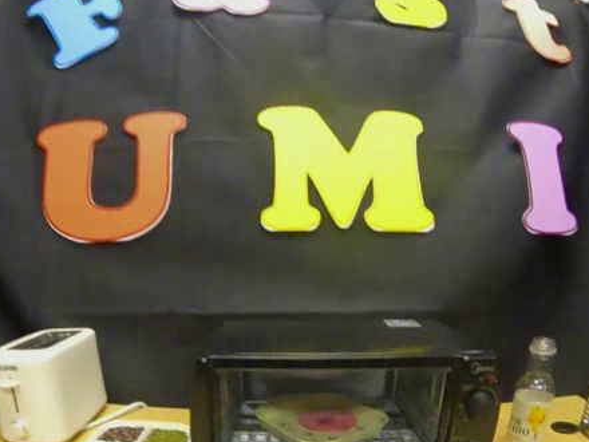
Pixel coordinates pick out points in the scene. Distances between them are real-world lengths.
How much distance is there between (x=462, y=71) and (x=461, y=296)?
572 millimetres

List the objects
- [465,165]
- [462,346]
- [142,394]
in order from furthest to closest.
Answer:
[465,165] > [142,394] > [462,346]

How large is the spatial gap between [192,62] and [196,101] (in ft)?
0.373

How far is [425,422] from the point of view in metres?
0.417

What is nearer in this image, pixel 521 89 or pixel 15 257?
pixel 15 257

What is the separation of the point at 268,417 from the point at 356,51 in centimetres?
83.9

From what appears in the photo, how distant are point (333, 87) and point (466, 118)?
0.287m

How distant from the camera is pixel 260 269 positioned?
77.1 cm

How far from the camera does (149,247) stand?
30.10 inches

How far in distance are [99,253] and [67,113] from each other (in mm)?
366

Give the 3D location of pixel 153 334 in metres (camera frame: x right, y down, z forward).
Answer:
(-0.262, 0.232, 0.734)

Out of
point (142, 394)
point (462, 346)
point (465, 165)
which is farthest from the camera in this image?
point (465, 165)

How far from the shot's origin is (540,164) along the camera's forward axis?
0.821 meters

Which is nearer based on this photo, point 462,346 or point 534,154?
point 462,346

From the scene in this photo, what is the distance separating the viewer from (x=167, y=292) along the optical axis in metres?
0.751

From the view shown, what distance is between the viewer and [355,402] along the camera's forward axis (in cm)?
51.7

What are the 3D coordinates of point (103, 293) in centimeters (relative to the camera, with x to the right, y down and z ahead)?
(-36.0, 14.5, 74.1)

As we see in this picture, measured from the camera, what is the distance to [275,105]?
0.846 meters

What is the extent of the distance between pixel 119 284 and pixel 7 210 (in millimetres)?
305

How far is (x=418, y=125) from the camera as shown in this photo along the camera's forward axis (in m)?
0.851

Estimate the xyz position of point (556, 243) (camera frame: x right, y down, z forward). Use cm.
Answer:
(56.0, 1.4, 79.8)

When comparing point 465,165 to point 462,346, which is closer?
point 462,346

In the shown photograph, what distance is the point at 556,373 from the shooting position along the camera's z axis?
29.64 inches
